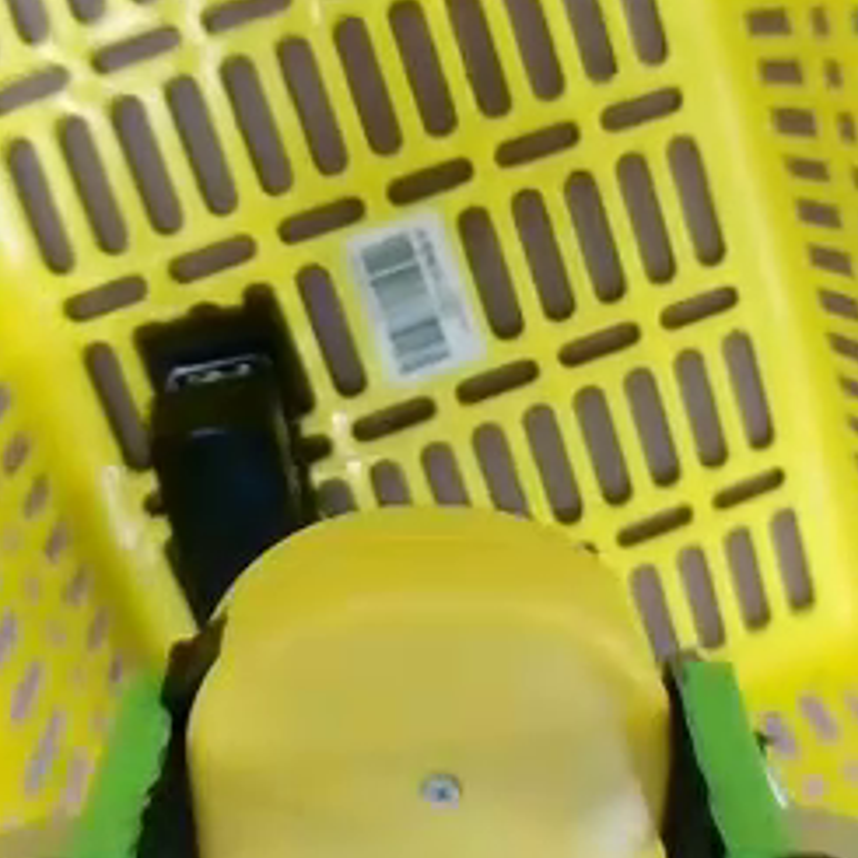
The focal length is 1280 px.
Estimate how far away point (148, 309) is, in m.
0.29
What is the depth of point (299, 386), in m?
0.29
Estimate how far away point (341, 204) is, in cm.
28.3
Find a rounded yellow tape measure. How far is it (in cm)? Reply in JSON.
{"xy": [429, 765], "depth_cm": 13.2}
